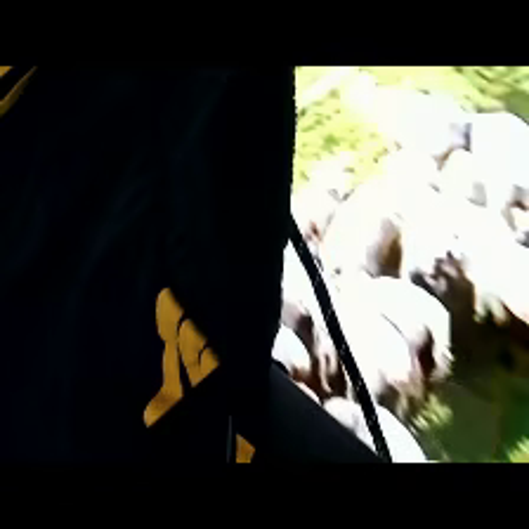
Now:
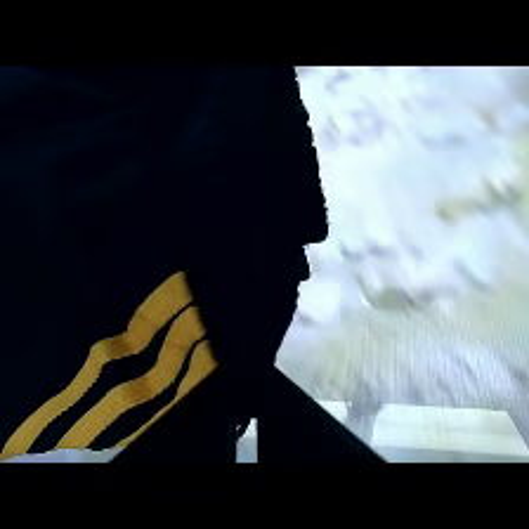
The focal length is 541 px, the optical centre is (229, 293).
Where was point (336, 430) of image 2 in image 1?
on the gripper
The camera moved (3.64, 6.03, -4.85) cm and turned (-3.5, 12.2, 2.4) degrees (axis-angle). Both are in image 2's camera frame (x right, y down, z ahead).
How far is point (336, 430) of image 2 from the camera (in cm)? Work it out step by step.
Match in image 1: it moves with the camera, so can't triangulate
Depth by eye ≈ 11.5 cm
